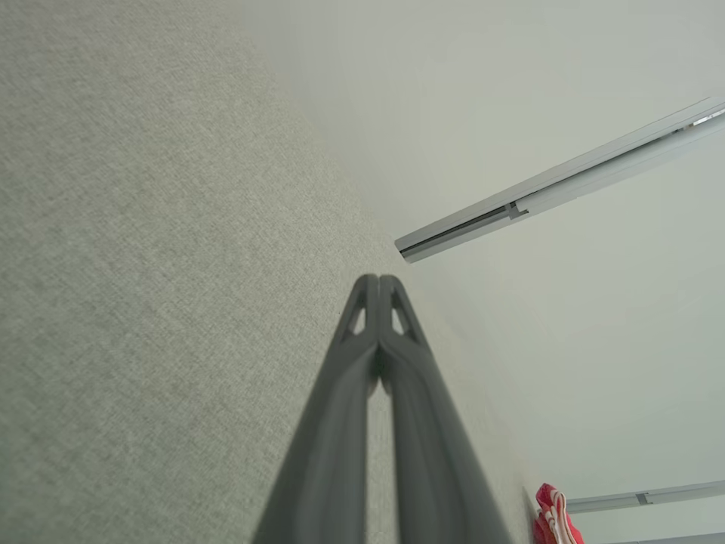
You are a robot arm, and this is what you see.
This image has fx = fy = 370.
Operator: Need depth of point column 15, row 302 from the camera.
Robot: About 13.1 cm.
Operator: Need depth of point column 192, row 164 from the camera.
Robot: About 21.9 cm.
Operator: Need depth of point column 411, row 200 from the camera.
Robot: About 71.5 cm.
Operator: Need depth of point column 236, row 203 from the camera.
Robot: About 23.6 cm.
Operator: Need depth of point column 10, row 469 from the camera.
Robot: About 11.6 cm.
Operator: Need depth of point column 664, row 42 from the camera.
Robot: About 49.0 cm.
